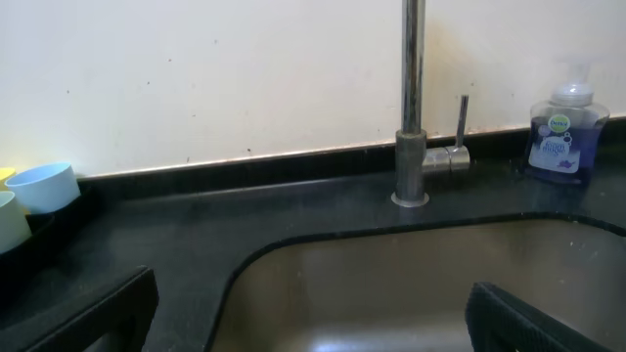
To set a cup down as far from the faucet as possible, which side of the image should it go on, right or left?
1: left
2: right
1: left
In the camera view, does sliding the soap bottle at (568,118) away from the faucet mean moving it right or left?
1: right
2: left
1: right
Suppose another picture is butted against this photo's right edge. Is the soap bottle at (568,118) nearer that shared border than the opposite edge?
1: yes
2: no
1: yes
